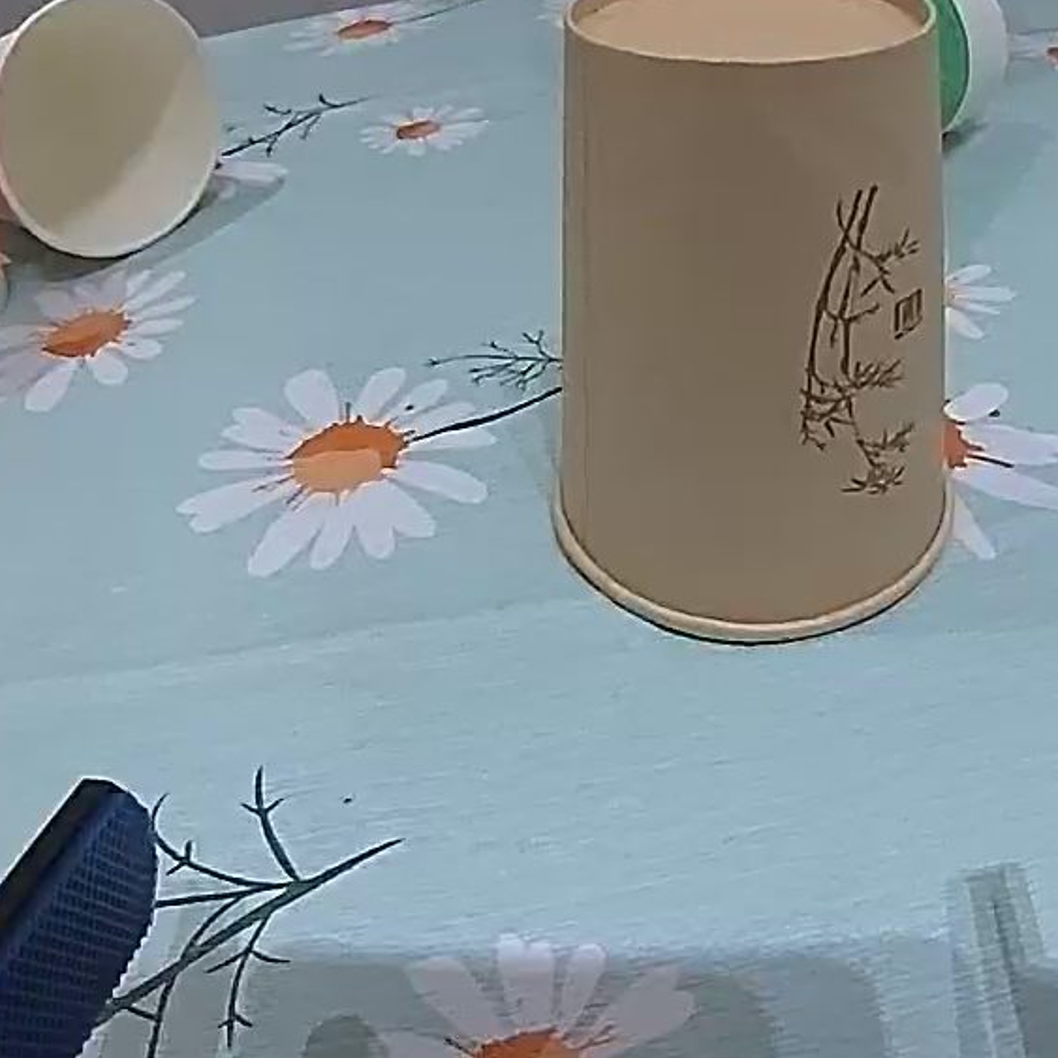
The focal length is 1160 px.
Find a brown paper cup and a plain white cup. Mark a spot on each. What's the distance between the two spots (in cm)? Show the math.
Brown paper cup: pixel (750, 444), depth ≈ 15.8 cm
Plain white cup: pixel (93, 106), depth ≈ 28.9 cm
Difference in the image plane ≈ 18.9 cm
Depth difference = 28.9 - 15.8 = 13.1 cm
Distance = √(difference in the image plane² + depth difference²) = √(18.9² + 13.1²) = 23.0 cm
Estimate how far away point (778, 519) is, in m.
0.165
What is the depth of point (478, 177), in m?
0.317
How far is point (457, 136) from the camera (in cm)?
34.2
